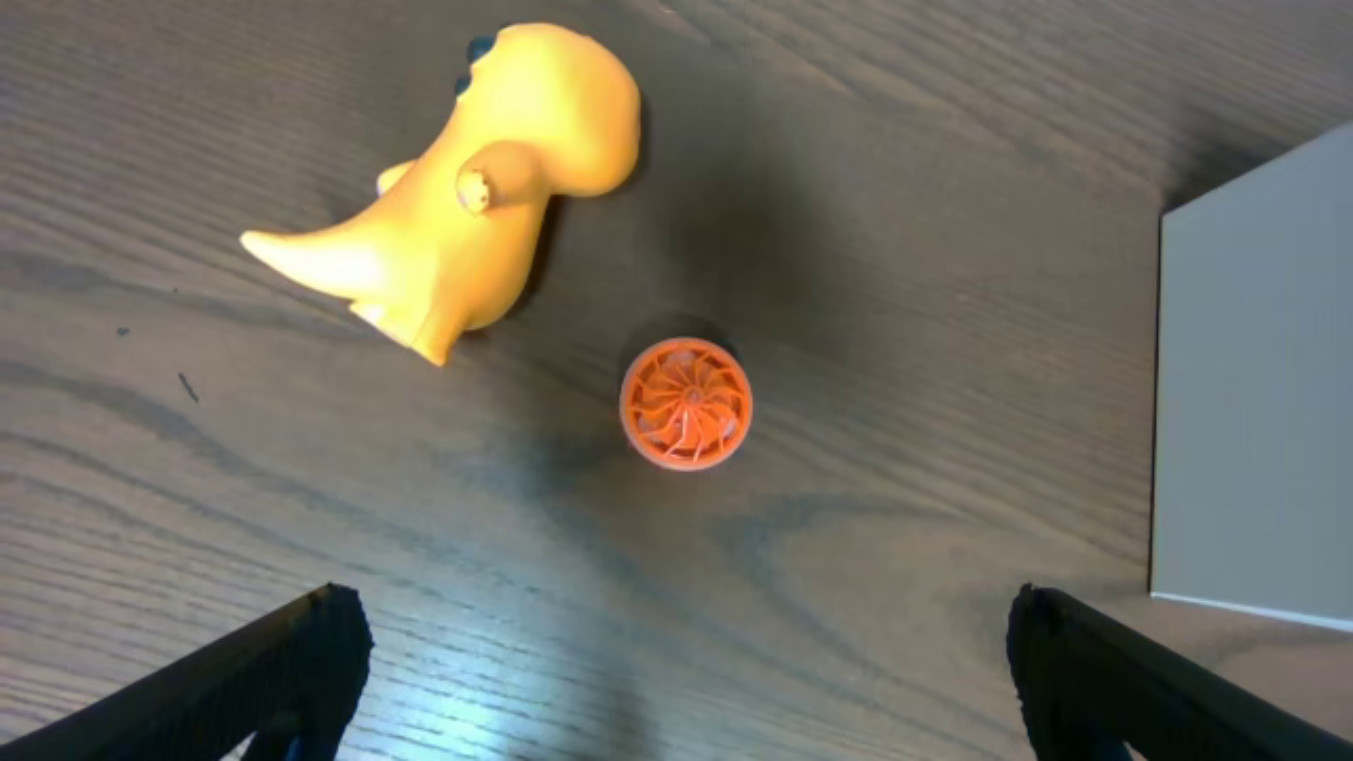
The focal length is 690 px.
1. Please work out how wide the orange disc at [688, 390] is. (in m)
The orange disc at [688, 390]: about 0.051 m.
2. Which one's further back, the orange disc at [688, 390] or the yellow dinosaur toy at [425, 256]?
The farther one is the orange disc.
